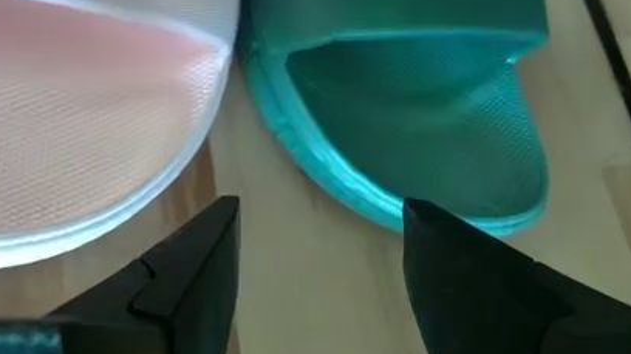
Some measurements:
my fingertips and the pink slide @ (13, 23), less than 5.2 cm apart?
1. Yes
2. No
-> 2.
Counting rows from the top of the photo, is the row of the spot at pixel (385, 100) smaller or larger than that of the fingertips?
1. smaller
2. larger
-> 1.
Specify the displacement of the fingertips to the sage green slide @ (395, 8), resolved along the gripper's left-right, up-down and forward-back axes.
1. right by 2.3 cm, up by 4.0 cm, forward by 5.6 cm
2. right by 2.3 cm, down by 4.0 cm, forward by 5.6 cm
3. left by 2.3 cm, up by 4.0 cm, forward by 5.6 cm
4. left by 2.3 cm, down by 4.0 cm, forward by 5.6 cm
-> 1.
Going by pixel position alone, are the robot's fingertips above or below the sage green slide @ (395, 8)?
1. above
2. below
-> 2.
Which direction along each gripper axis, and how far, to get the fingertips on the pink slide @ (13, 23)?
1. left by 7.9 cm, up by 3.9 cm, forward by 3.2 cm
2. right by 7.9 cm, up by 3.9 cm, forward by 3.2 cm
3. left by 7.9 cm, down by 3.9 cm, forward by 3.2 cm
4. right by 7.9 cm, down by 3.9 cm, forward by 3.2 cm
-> 1.
